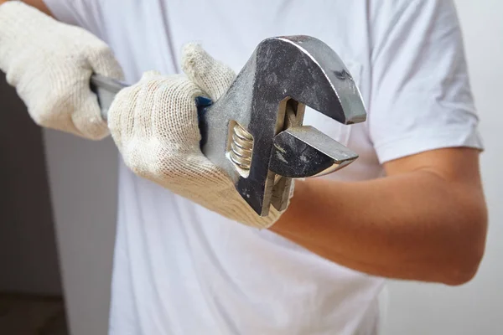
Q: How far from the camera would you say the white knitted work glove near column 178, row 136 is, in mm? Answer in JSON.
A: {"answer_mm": 583}
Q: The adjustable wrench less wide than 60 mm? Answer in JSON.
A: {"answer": false}
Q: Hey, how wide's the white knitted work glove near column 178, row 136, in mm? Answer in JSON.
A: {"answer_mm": 100}
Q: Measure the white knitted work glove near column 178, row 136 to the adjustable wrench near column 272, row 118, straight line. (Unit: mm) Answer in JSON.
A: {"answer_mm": 93}
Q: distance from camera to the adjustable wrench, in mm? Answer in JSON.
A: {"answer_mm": 516}
